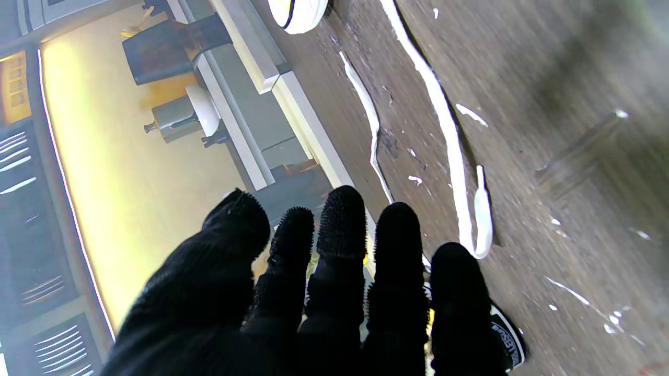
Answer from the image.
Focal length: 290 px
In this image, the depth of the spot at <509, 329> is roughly 22.3 cm.
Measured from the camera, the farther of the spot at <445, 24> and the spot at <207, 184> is the spot at <207, 184>.
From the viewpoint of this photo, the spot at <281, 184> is 58.5 cm away.
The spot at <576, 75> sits 9.9 cm from the camera.
